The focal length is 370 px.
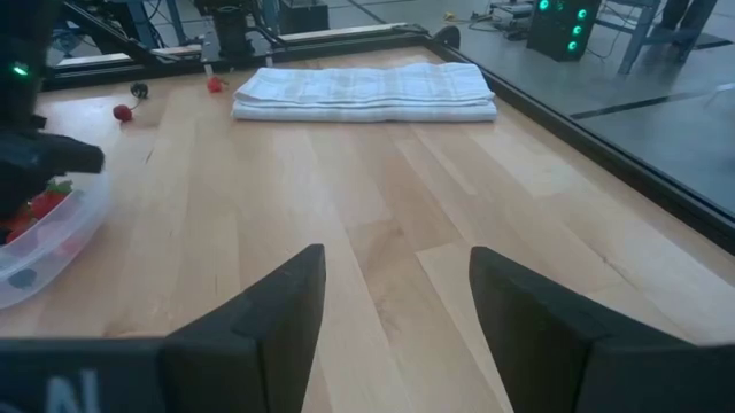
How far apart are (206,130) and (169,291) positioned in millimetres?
271

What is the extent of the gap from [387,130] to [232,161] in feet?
0.63

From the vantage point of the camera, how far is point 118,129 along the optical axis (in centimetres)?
49.8

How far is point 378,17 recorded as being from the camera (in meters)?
3.61

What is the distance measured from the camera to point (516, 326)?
3.23 inches

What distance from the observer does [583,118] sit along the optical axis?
7.448 ft

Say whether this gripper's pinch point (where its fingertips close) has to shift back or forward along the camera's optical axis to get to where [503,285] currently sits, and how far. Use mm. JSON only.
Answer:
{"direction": "back", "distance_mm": 22}

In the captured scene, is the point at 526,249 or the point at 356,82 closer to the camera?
the point at 526,249

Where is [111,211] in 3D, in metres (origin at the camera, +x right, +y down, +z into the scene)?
(-0.246, 0.007, 0.358)

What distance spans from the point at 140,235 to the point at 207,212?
5.9 centimetres

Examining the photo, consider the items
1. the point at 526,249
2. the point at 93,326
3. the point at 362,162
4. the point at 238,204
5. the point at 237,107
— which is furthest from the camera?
the point at 237,107

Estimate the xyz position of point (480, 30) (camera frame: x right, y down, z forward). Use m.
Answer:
(1.178, -1.772, 3.767)

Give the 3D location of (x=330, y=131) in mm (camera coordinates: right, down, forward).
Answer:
(-44, -93, 473)

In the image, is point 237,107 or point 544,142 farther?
point 237,107

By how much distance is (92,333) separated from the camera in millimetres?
254

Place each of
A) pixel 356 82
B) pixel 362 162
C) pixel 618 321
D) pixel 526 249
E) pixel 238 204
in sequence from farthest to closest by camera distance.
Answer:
pixel 356 82 → pixel 362 162 → pixel 238 204 → pixel 526 249 → pixel 618 321

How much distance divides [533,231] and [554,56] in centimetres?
340.1

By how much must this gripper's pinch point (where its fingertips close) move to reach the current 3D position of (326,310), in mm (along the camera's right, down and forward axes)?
(-38, 57, 155)

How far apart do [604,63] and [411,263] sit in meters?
3.50

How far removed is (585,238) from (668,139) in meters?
2.33

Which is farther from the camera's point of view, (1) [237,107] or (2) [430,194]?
(1) [237,107]

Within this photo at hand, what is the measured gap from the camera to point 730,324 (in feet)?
0.81

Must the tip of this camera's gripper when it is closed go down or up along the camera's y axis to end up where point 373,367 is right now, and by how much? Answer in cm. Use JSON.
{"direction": "down", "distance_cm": 8.3}

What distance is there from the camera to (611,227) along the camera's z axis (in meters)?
0.32

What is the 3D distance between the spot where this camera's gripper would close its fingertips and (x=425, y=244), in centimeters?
20.8

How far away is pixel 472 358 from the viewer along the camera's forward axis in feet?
0.77

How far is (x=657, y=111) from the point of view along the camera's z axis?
2.31 metres
